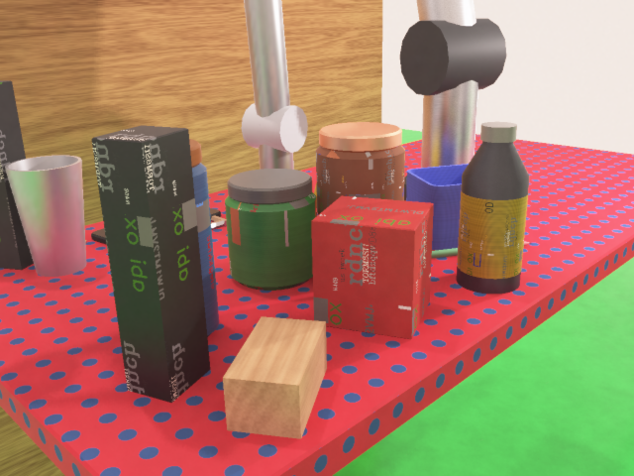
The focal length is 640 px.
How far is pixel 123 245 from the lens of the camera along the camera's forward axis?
0.397 metres

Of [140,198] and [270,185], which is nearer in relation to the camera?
[140,198]

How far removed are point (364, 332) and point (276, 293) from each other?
0.109m

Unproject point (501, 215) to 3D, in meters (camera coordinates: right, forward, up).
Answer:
(0.159, 0.549, 0.019)

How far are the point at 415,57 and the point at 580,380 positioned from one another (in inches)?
59.15

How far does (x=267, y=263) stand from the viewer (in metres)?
0.577

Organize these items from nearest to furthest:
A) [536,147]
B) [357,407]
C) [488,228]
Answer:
[357,407]
[488,228]
[536,147]

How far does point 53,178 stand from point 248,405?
33.5cm

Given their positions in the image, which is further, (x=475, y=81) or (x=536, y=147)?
(x=536, y=147)

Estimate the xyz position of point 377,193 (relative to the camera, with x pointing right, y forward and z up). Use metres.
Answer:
(0.055, 0.581, 0.040)

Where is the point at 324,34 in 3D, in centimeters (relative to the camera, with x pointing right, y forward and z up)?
(1.5, 127.8, 40.8)

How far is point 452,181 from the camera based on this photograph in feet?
2.448

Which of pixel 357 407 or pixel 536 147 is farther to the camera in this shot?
pixel 536 147

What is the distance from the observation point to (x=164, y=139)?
0.384 metres

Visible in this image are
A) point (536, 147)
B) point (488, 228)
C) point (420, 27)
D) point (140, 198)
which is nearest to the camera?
point (140, 198)

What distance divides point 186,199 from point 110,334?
0.171 meters

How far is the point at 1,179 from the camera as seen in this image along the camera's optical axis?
622 millimetres

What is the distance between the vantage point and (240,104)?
116.8 centimetres

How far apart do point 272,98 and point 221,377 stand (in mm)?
371

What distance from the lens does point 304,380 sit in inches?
15.29

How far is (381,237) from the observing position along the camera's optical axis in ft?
1.571

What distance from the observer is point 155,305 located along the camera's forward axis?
40.2 centimetres

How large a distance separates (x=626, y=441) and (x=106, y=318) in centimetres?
155.9
